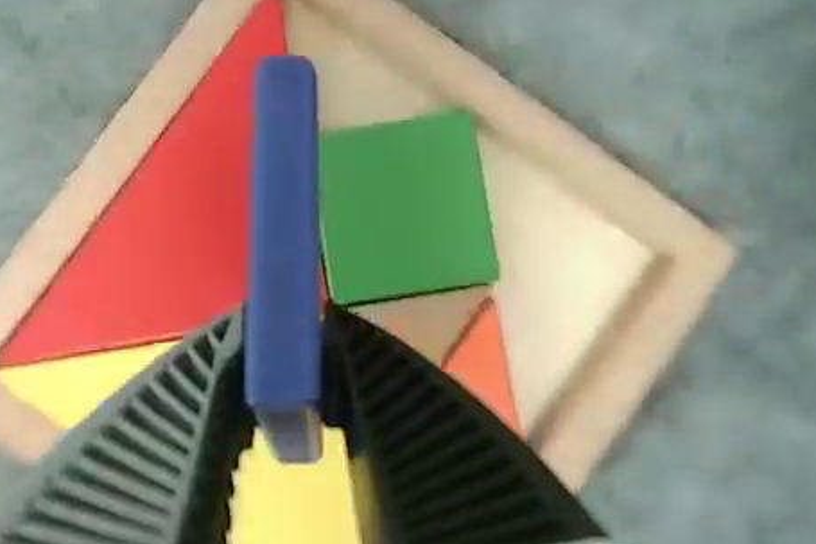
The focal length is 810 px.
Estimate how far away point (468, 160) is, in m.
0.168
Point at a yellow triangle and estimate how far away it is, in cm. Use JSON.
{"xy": [291, 516], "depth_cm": 16.3}
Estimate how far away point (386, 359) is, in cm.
11.3
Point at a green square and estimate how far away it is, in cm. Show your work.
Pixel: (402, 207)
Edge pixels: (391, 122), (416, 296)
Span in the image = sqrt((416 - 391)^2 + (296 - 122)^2) = 176 px
Real span: about 3.7 cm
Distance from the camera = focal length * real span / span in the image = 810 * 3.7 / 176 = 17.0 cm
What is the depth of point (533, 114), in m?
0.170
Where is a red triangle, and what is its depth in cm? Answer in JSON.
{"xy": [165, 228], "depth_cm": 16.7}
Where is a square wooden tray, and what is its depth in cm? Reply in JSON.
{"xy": [678, 266], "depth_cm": 16.8}
